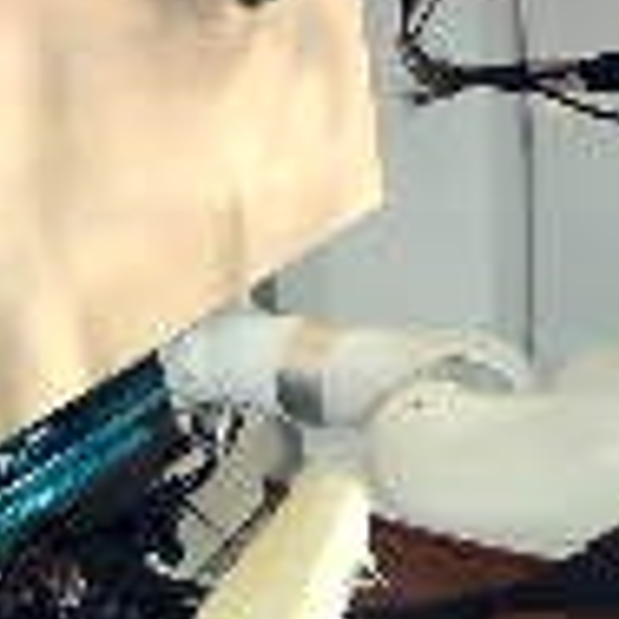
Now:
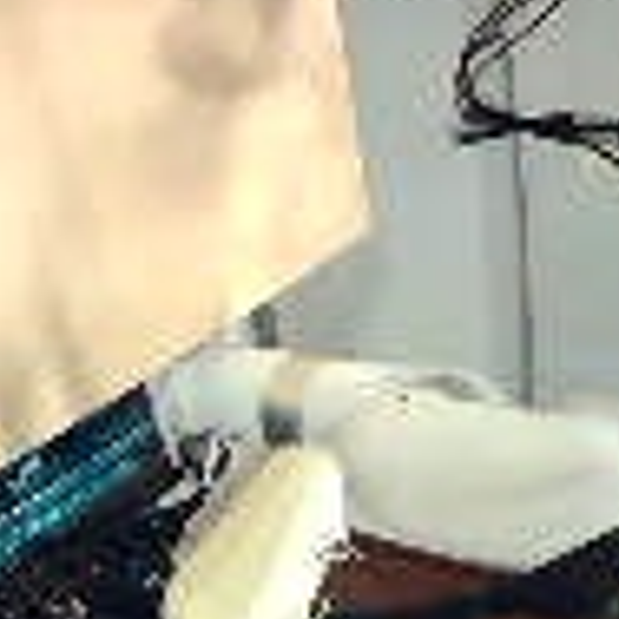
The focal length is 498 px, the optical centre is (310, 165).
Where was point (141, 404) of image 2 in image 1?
[153, 372]
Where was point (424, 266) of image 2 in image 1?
[430, 234]
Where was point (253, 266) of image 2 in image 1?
[262, 234]
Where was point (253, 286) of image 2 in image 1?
[263, 254]
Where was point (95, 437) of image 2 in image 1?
[105, 407]
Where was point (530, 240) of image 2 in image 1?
[536, 208]
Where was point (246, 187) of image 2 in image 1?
[254, 149]
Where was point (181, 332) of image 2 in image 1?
[190, 302]
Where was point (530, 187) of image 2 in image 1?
[537, 155]
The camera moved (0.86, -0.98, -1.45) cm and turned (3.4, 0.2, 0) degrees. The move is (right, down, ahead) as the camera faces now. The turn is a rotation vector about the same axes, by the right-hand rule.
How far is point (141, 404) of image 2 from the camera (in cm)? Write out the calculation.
Match in image 1: (153, 372)
Lens distortion: too large to triangulate
Depth ~ 44.7 cm
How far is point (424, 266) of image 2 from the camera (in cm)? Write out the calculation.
Match in image 1: (430, 234)
Lens distortion: small
With the camera's turn undone = (430, 234) rotated by (-3.4, -0.2, 0) degrees = (429, 264)
Parallax in x = 429 - 424 = 5 px, too small to triangulate
Depth ~ 127.6 cm
